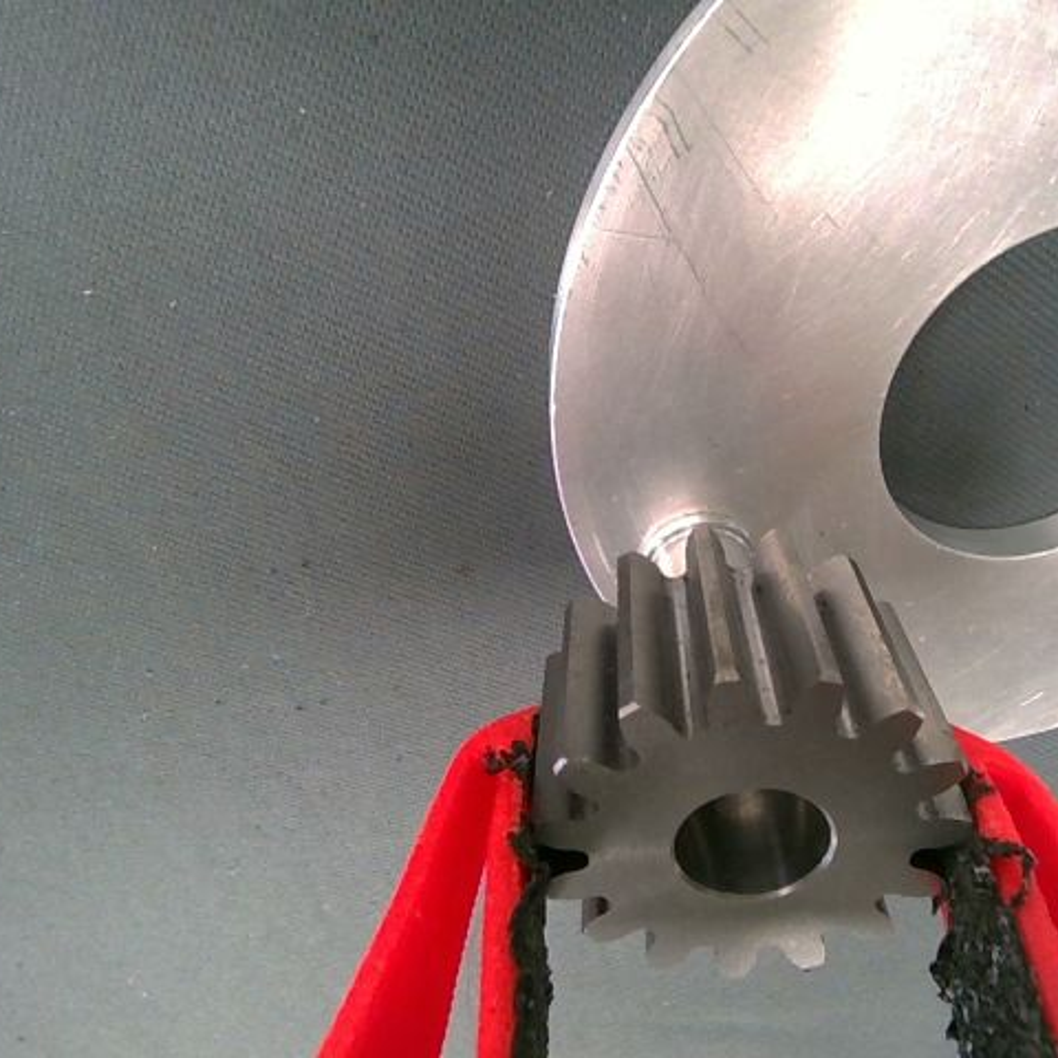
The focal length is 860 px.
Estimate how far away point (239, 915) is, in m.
0.174
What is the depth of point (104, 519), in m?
0.121
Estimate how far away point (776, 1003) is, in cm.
22.4
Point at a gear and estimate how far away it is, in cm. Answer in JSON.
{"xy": [752, 761], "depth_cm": 7.5}
